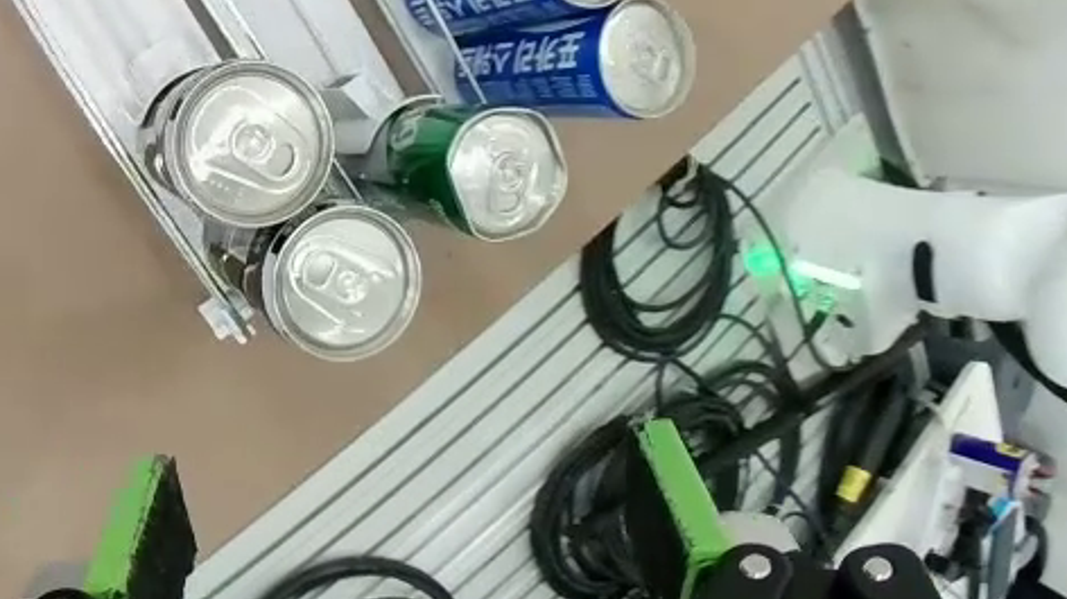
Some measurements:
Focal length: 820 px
(1) Quick one: is the green can at (480,170) under 3 centimeters wide?
(A) Yes (B) No
Solution: B
